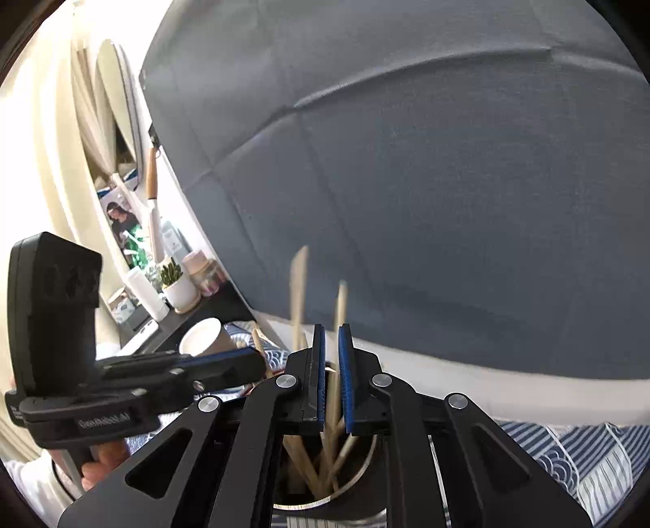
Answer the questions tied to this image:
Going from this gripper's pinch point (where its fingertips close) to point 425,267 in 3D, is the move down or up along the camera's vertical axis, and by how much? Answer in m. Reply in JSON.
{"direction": "up", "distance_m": 0.038}

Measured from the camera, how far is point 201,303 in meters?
0.519

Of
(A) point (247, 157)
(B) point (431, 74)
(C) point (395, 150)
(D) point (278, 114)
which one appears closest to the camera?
(B) point (431, 74)

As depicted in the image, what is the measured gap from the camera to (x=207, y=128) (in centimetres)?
27.2

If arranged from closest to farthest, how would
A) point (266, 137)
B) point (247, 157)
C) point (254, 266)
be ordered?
point (266, 137)
point (247, 157)
point (254, 266)

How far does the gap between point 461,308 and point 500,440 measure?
0.186 m

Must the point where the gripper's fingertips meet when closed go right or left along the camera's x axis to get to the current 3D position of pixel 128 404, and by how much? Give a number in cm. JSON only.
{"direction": "left", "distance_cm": 8.2}

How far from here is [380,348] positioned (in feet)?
1.115

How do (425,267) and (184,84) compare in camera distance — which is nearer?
(425,267)

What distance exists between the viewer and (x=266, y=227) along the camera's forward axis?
1.066 feet

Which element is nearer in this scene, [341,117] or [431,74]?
[431,74]

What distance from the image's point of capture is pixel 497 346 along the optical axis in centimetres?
20.6

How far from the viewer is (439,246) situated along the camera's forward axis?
188 mm

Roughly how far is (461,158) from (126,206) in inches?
47.21

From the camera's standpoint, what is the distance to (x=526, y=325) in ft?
0.559

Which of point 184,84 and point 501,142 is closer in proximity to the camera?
point 501,142

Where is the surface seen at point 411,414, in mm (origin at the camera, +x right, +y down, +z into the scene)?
(25, 42, 60)

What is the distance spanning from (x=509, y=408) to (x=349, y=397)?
0.255m

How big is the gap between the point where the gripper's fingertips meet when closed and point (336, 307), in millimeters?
213

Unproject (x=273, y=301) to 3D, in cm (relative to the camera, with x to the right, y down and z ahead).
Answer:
(-9.6, 6.0, 46.3)

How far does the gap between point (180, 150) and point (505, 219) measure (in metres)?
0.472

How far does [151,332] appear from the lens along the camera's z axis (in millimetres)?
486

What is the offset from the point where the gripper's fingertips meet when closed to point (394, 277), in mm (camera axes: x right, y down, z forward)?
(68, -29, 112)

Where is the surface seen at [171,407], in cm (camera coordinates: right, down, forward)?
(-6.8, 6.1, 8.3)

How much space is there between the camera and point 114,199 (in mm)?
773

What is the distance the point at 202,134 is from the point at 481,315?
0.405 metres

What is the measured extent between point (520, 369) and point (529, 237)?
0.171m
